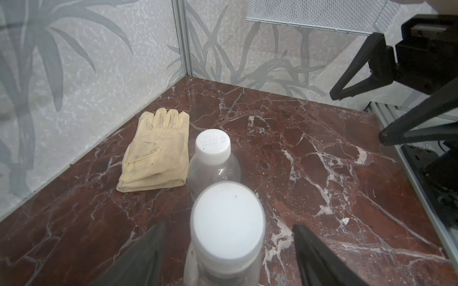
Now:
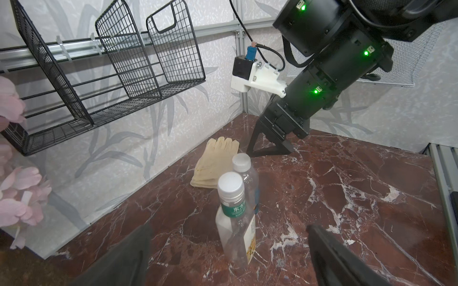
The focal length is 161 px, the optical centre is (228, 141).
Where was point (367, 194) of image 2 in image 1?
[343, 160]
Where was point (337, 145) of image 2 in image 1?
[300, 109]
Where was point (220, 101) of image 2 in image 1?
[152, 57]
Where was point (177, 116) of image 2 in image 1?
[71, 74]
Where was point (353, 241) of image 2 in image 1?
[347, 219]
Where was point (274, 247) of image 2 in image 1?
[268, 259]
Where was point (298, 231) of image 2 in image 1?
[290, 223]
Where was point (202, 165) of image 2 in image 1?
[136, 155]
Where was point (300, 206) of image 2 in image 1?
[283, 189]
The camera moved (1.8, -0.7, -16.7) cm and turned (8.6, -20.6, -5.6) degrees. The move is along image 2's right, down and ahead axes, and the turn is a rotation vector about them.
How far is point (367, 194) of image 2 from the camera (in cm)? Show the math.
Same point in image 1: (343, 160)
Lens distortion: small
Corrected for the turn = (343, 160) rotated by (-8.6, 20.6, 5.6) degrees = (472, 222)
Parallax in x = 472 − 367 = 105 px
Pixels from centre = 472 − 228 = 244 px
Depth = (focal length × move right − pixels from centre × move ahead) / parallax = (161 × 1.8 − 244 × (-16.7)) / 105 = (289.8 − (-4074.8)) / 105 = 4364.6 / 105 = 41.6 cm
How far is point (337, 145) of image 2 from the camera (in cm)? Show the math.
Same point in image 1: (300, 109)
Lens distortion: small
Corrected for the turn = (300, 109) rotated by (-8.6, 20.6, 5.6) degrees = (387, 141)
Parallax in x = 387 − 337 = 50 px
Pixels from centre = 387 − 228 = 159 px
Depth = (focal length × move right − pixels from centre × move ahead) / parallax = (161 × 1.8 − 159 × (-16.7)) / 50 = (289.8 − (-2655.3)) / 50 = 2945.1 / 50 = 58.9 cm
